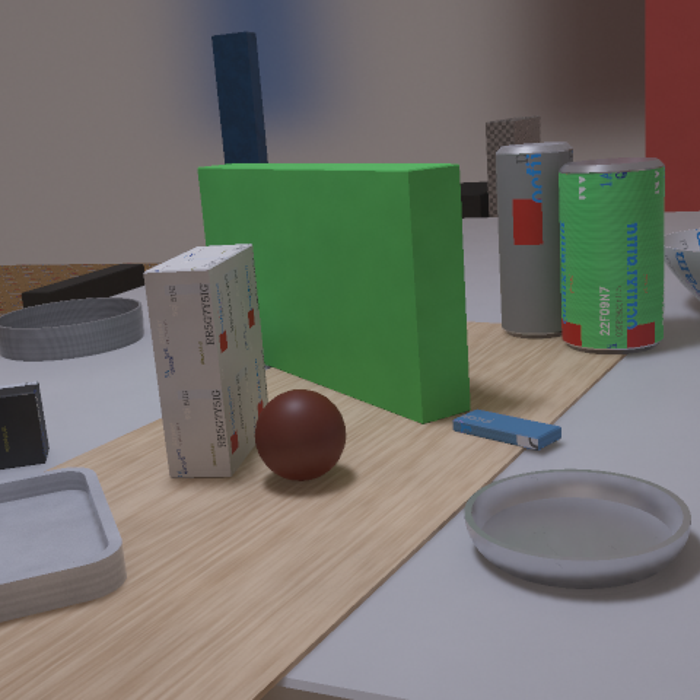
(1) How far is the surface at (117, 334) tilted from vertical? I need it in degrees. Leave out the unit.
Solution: 3
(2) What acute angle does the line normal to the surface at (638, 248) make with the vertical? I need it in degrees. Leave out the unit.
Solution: 90
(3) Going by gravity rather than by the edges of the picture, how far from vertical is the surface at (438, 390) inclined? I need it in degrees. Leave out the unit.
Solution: 0
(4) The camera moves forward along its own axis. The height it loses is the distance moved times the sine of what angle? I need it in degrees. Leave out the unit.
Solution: 14
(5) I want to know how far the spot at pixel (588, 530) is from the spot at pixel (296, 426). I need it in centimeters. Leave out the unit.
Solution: 13
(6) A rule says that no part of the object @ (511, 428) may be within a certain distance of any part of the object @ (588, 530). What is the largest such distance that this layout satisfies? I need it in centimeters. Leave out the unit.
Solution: 5
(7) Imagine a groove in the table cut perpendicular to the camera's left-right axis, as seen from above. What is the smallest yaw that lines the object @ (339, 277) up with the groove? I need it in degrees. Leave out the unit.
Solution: 32
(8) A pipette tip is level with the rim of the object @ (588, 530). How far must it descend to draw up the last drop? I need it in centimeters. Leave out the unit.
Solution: 1
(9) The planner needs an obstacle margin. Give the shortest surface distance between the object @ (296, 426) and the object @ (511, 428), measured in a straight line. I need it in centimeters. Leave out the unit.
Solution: 7
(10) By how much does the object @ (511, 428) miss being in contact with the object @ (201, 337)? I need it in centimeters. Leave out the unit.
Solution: 10
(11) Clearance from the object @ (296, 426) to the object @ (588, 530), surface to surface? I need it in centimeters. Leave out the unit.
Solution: 7
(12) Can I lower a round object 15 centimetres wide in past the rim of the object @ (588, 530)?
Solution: no
